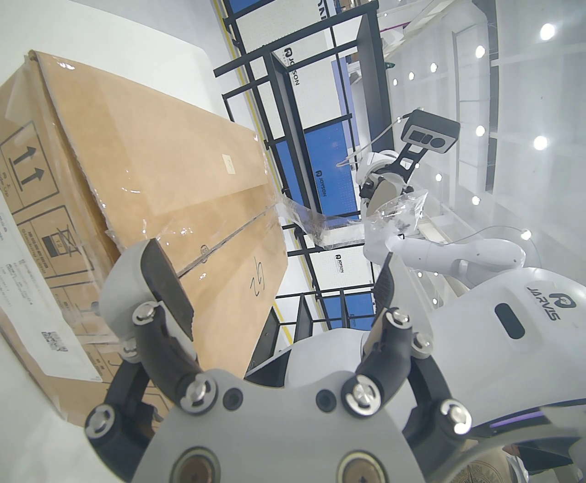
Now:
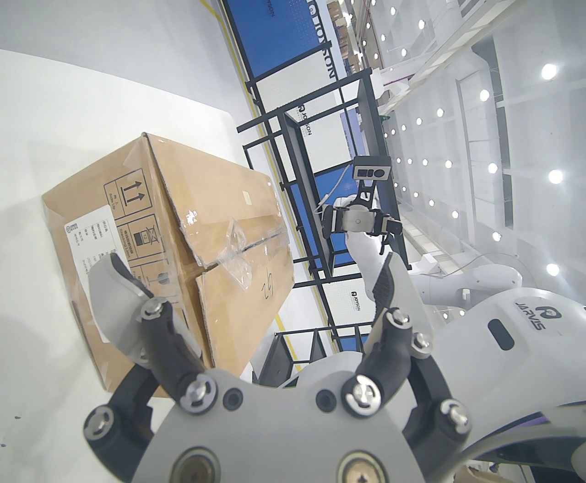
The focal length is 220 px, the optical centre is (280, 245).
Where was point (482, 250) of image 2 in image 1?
[461, 213]
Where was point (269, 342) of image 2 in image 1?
hidden
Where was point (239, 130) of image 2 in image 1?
[216, 73]
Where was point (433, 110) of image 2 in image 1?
[426, 64]
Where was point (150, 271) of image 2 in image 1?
[78, 296]
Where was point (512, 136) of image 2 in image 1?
[504, 99]
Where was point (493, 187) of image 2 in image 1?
[478, 151]
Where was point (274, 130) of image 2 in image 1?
[257, 76]
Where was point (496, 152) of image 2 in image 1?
[485, 114]
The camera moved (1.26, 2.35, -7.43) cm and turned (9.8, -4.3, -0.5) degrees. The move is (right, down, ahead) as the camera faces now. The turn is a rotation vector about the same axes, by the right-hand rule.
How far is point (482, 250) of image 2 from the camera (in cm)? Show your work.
Match in image 1: (461, 213)
Lens distortion: too large to triangulate
Depth by eye ≈ 412.8 cm
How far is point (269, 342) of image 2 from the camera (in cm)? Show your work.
Match in image 1: hidden, so can't triangulate
Depth by eye ≈ 189.6 cm
